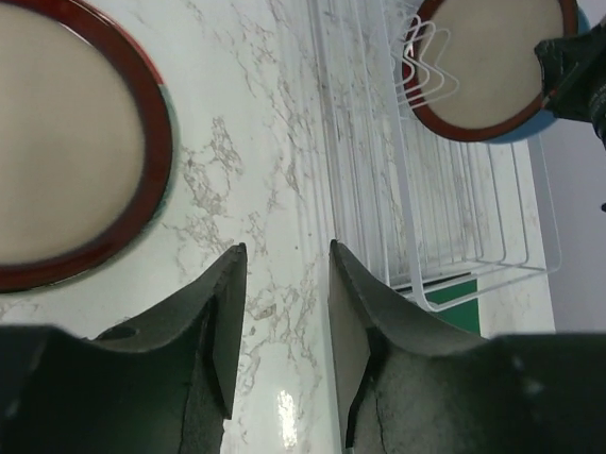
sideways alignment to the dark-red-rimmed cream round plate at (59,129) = 16.0 cm left.
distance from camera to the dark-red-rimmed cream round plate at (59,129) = 28.9 cm.
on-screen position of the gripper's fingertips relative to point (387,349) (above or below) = Above.
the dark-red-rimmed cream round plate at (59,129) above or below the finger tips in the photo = Above.
